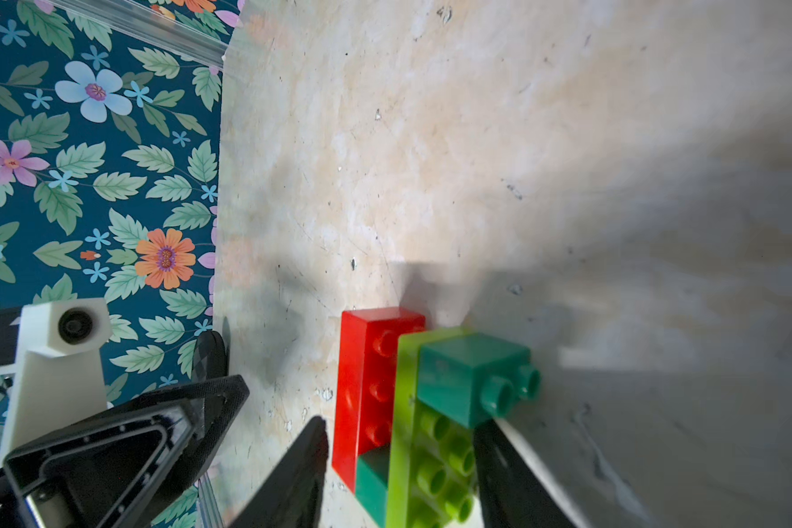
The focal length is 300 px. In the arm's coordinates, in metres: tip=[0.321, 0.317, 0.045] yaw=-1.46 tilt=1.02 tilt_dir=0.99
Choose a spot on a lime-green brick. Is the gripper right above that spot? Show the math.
Lime-green brick: pixel (432, 465)
Where the gripper would land: (399, 430)
Error right in the image ≈ 0.007 m
Error up in the image ≈ -0.010 m
Image right, in the arm's axes = (cos(yaw), sin(yaw)) = (cos(-1.46), sin(-1.46)) = (0.111, -0.994)
Image up, in the arm's axes = (-sin(yaw), cos(yaw)) = (0.994, 0.111)
Move = error right × image right + error up × image up = 0.007 × (0.111, -0.994) + (-0.010) × (0.994, 0.111) = (-0.009, -0.008) m
New position = tip + move = (0.321, 0.317) + (-0.009, -0.008) = (0.312, 0.309) m
Length of the move = √((-0.009)² + (-0.008)²) = 0.012 m
Lined up (within 0.02 m)? 0.012 < 0.02, so yes
